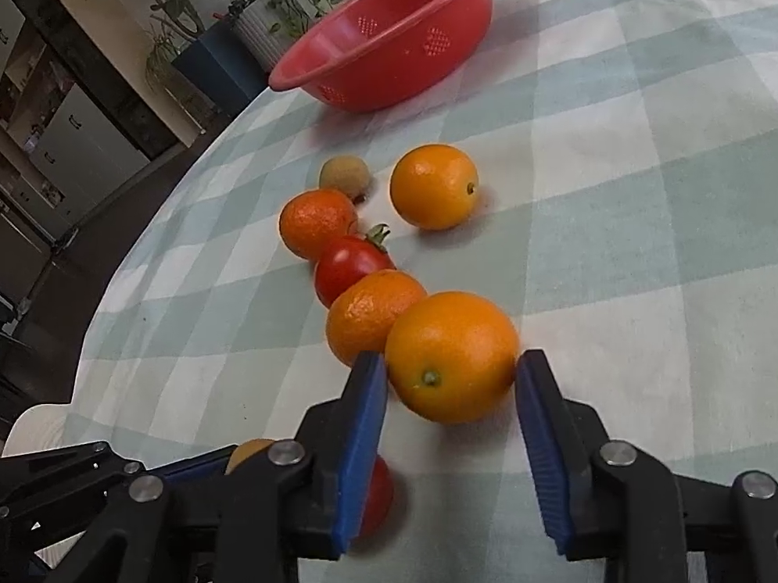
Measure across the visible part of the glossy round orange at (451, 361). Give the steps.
Real size ≈ 3.6 cm
Edge pixels: (451, 291), (451, 423)
Size in pixels = 423 − 291 = 132 px
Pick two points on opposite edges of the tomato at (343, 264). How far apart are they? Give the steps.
Real size ≈ 3.2 cm
Edge pixels: (314, 282), (382, 242)
Size in pixels = √((382 − 314)² + (282 − 242)²) = 79 px
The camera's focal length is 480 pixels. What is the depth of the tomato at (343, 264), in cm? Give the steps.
Depth = focal length × real size ÷ size in pixels = 480 × 3.2 ÷ 79 = 19.4 cm
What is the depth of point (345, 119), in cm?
34.9
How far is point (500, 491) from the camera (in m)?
0.120
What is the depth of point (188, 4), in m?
2.175
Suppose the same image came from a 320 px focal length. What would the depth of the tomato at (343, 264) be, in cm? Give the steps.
Depth = focal length × real size ÷ size in pixels = 320 × 3.2 ÷ 79 = 13.0 cm
